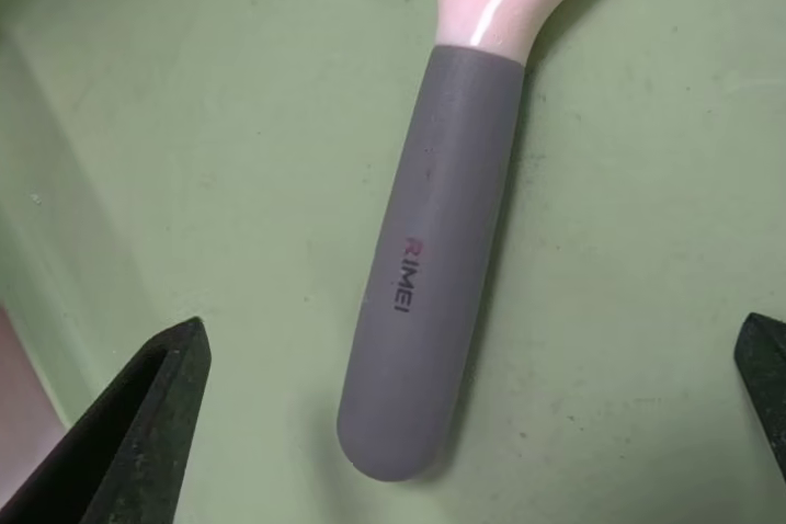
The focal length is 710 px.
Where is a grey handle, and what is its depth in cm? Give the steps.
Location: (416, 323)
Edges: (379, 479), (479, 51)
Size in the image = √((479 − 379)² + (479 − 51)²) = 440 px
Physical size ≈ 8.2 cm
Distance from the camera = focal length × physical size / size in the image = 710 × 8.2 / 440 = 13.2 cm
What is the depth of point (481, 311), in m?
0.15
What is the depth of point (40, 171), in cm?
19.7
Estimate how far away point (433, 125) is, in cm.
12.6
